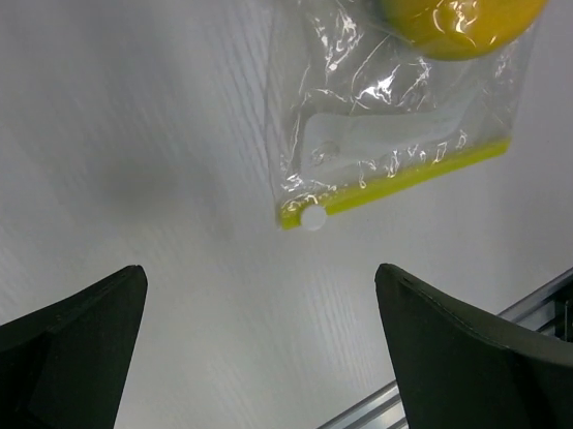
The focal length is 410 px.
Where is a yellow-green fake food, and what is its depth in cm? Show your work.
Position in the image: (456, 17)
Edges: (386, 17), (536, 17)
Size in pixels = 536 - 386 = 150 px
Actual size: about 6.3 cm
Depth = focal length * actual size / size in pixels = 410 * 6.3 / 150 = 17.2 cm
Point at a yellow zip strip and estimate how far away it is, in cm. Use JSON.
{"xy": [341, 200], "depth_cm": 23.4}
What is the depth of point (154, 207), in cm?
19.5
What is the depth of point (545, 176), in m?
0.293
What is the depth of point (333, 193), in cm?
23.0
